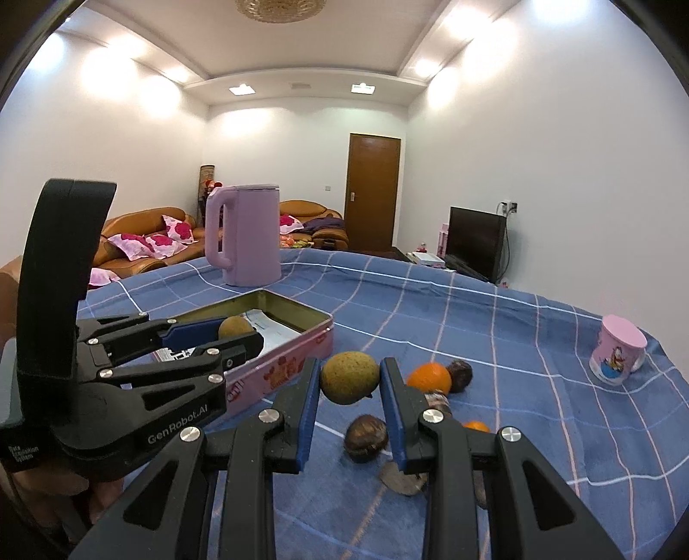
Operator: what's the real distance the surface at (x=282, y=152) to the surface at (x=313, y=239)
Robot: Just about 1.88 m.
Operator: At what distance from the camera does the surface at (x=184, y=100) appear?
Robot: Estimated at 2.68 m.
Operator: How far away does the surface at (x=362, y=324) sit from the point where this was shot?
Robot: 0.41 m.
Operator: Along the viewing direction, how far away is the surface at (x=377, y=412)?
Robot: Estimated at 0.24 m.
Operator: Tell me the distance from the camera to the surface at (x=321, y=378).
Robot: The surface at (x=321, y=378) sits about 0.11 m away.
Operator: between the surface at (x=282, y=152) and the surface at (x=313, y=239) which is further from camera
Robot: Probably the surface at (x=282, y=152).
Operator: Quick one: depth of the surface at (x=277, y=118)?
Robot: It's about 3.69 m away.
